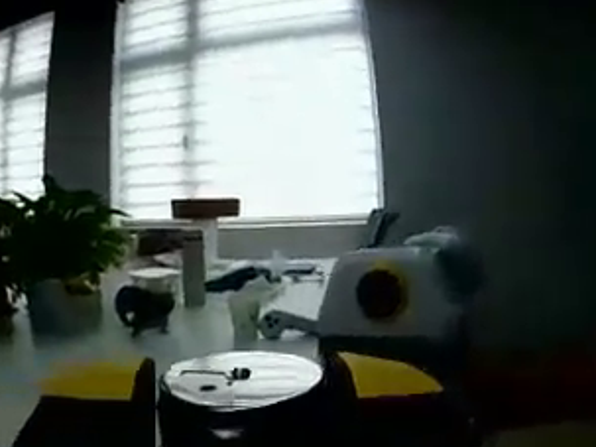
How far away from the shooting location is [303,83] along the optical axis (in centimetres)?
232.5

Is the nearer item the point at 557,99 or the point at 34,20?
the point at 557,99

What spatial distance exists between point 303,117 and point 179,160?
82.1 cm

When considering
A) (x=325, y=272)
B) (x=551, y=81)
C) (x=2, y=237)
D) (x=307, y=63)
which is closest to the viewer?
(x=2, y=237)

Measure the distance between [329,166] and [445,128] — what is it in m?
0.689

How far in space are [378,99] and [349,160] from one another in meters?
0.383

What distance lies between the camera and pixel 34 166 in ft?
8.767

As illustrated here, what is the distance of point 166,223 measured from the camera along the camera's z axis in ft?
8.149

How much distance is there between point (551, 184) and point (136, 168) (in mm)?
2526

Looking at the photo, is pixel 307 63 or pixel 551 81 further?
pixel 307 63

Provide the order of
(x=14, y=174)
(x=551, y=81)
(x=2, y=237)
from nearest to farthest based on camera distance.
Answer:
(x=2, y=237) < (x=551, y=81) < (x=14, y=174)

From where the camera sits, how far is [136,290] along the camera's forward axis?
96.1 centimetres

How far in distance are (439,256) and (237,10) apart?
2.603 m

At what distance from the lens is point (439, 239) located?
0.215 meters

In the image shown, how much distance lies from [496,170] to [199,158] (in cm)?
173.6

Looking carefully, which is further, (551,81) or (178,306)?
(551,81)

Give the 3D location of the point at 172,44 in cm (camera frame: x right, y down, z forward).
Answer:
(-81.9, -117.9, 246.1)

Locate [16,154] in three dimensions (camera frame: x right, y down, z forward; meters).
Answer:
(-2.221, -0.502, 2.702)

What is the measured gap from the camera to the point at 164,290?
1107mm

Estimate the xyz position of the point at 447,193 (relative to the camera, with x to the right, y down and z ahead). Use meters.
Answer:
(0.797, -0.141, 2.097)

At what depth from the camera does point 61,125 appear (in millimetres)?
2550

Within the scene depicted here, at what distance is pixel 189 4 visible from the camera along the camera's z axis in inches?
95.41

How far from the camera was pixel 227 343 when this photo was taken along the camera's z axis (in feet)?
2.722
